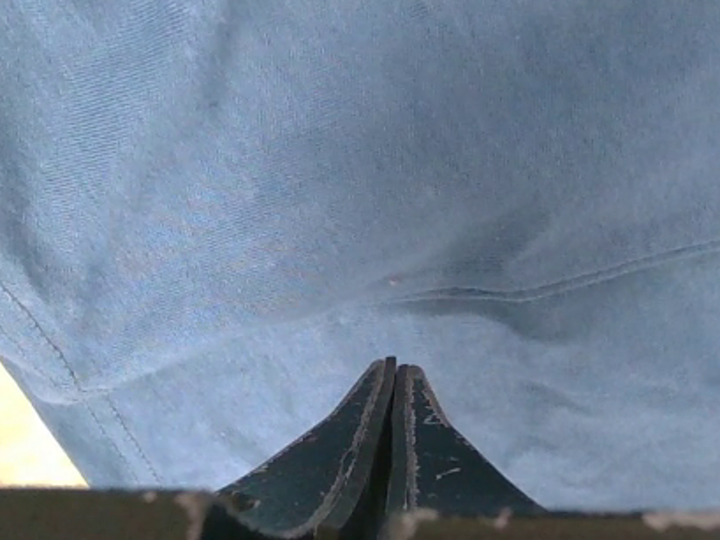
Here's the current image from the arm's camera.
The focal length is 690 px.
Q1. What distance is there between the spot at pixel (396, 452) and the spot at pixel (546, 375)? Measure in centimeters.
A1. Around 8.5 cm.

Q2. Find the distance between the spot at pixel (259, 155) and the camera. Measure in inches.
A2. Around 5.5 in.

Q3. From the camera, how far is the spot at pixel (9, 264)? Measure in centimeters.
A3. Around 14.0 cm.

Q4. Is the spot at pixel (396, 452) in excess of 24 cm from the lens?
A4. No.

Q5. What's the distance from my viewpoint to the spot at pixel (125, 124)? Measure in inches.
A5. Around 5.3 in.

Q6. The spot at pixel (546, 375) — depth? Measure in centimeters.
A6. Around 17.2 cm.

